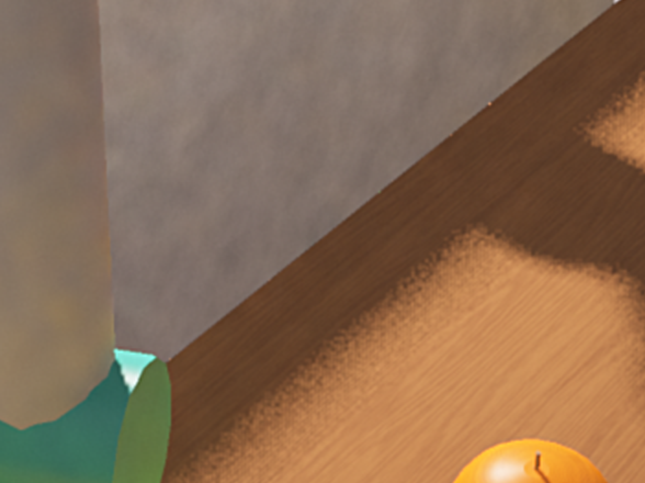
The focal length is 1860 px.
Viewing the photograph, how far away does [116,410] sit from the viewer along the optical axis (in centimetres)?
77.0

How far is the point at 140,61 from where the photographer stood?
1294mm

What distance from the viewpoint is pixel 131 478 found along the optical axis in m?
0.79

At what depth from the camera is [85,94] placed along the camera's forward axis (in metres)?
0.71

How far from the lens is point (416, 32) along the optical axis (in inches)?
62.57
